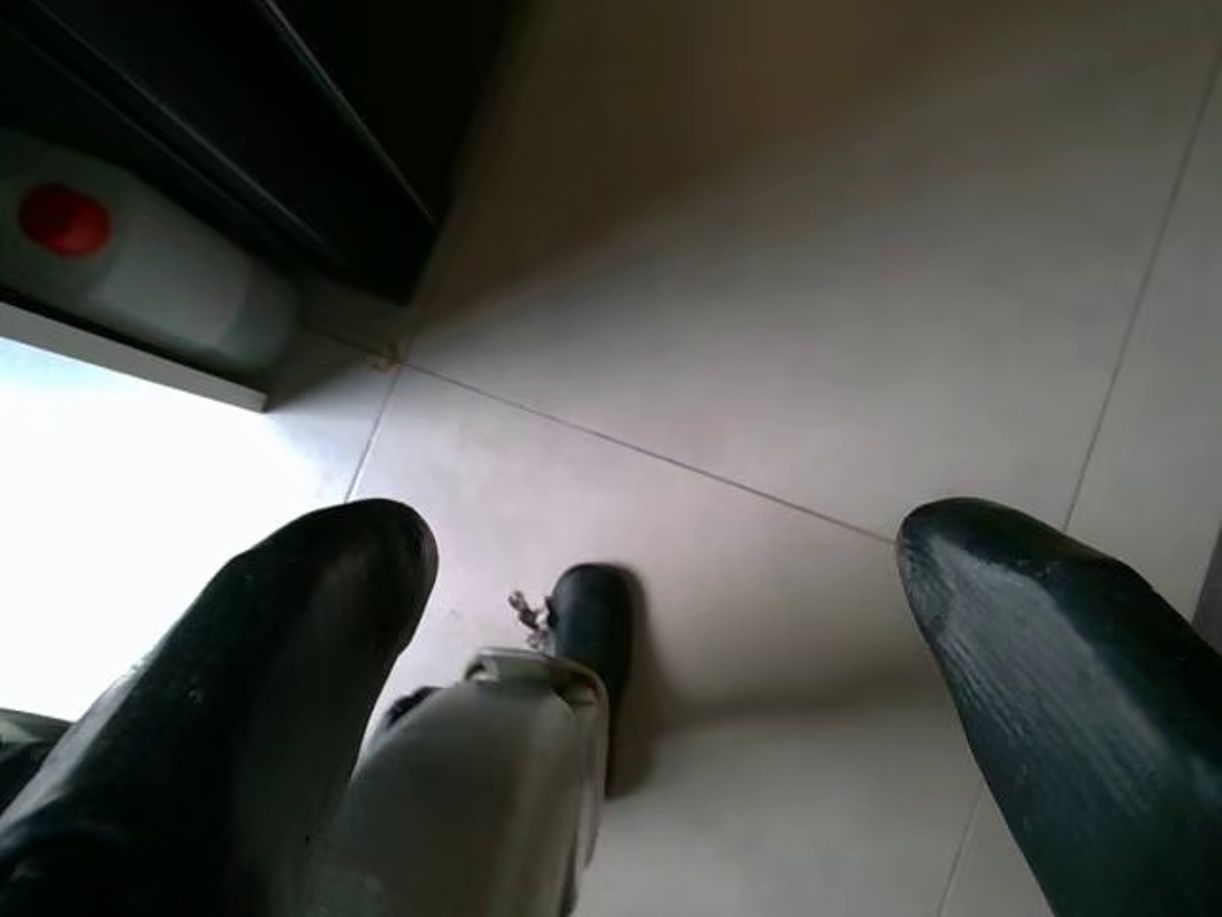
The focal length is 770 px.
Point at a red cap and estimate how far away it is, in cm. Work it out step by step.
Location: (62, 218)
Opposite edges: (49, 250), (78, 192)
Size in pixels = sqrt((78 - 49)^2 + (250 - 192)^2) = 65 px
Actual size ≈ 4.0 cm
Distance from the camera = focal length * actual size / size in pixels = 770 * 4.0 / 65 = 47.4 cm
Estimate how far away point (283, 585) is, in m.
0.071
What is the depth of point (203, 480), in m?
0.707
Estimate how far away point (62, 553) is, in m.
0.712
